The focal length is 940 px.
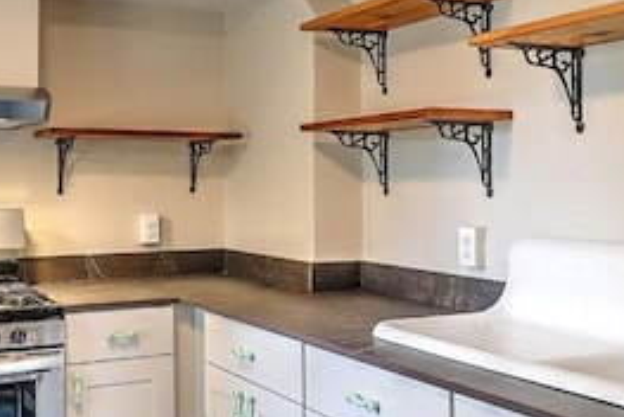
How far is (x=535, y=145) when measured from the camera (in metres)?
2.54

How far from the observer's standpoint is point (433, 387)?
195 cm

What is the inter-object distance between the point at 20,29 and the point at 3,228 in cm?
71

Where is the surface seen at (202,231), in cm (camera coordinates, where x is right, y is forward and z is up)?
(-45, 382, -9)

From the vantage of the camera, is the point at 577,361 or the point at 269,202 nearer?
the point at 577,361

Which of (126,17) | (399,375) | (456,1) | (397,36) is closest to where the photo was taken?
(399,375)

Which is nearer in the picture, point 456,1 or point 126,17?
point 456,1

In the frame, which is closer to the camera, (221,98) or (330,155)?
(330,155)

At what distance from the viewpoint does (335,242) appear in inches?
128

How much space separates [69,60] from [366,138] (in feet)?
3.94

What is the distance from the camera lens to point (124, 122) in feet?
11.9

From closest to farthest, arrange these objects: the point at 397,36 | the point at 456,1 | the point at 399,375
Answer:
the point at 399,375 < the point at 456,1 < the point at 397,36

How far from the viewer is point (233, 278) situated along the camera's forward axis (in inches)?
145

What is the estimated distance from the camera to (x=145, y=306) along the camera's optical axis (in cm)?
305

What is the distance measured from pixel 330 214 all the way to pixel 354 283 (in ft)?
0.84

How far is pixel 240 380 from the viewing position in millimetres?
2796

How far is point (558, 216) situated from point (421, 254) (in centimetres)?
62

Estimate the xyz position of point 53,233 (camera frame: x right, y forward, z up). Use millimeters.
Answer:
(-975, 3509, -92)

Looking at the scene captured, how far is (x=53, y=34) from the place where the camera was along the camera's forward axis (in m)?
3.48

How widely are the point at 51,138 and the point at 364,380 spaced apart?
5.77 ft

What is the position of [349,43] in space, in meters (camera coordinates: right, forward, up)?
(0.13, 3.18, 0.56)

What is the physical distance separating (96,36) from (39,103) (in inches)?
19.7

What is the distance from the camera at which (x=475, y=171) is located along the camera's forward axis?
9.00 ft
